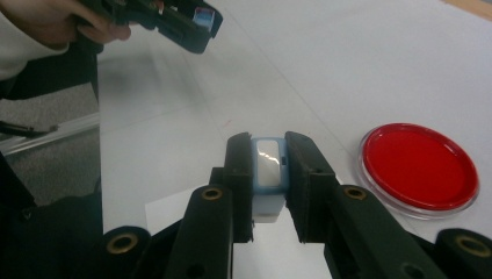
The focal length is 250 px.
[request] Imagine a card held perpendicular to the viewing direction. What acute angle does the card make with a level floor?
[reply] 39 deg
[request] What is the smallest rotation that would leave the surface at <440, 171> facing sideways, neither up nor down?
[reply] 89 deg
